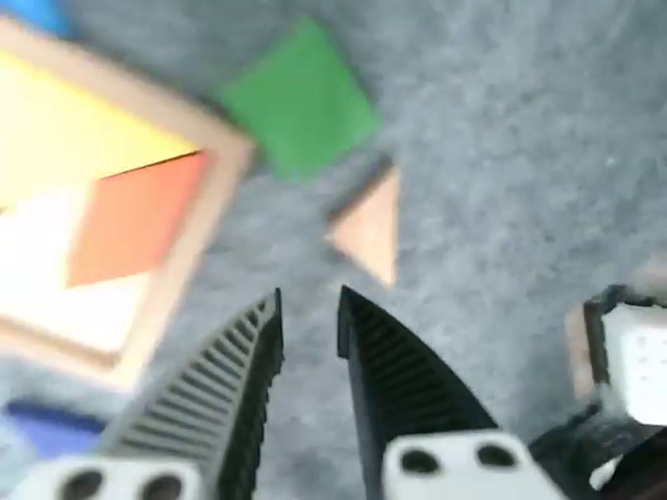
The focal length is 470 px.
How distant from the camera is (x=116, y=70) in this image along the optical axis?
136 mm

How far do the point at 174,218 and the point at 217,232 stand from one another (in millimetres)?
17

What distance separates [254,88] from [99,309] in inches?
4.11

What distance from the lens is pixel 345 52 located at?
5.44 inches

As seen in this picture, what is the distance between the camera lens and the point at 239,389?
0.303ft

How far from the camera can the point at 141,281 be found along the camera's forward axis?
17.5 cm

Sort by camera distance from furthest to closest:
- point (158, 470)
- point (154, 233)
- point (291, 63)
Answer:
1. point (154, 233)
2. point (291, 63)
3. point (158, 470)

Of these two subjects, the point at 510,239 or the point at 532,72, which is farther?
the point at 510,239

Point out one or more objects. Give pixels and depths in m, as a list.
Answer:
- green square [300,99]: 0.139 m
- tray [177,276]: 0.171 m
- tan triangle [370,224]: 0.159 m

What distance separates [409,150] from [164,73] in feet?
0.262

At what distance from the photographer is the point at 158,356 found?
0.201 m

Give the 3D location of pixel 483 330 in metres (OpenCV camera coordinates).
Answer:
(0.066, 0.035, 0.195)

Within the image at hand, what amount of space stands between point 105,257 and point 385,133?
0.105 meters

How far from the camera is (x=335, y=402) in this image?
22.0 centimetres

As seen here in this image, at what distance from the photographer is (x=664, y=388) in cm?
18.9

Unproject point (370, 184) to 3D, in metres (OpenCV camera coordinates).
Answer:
(0.016, -0.021, 0.161)

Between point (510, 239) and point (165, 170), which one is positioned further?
point (510, 239)

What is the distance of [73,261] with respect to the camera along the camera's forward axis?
16.8cm
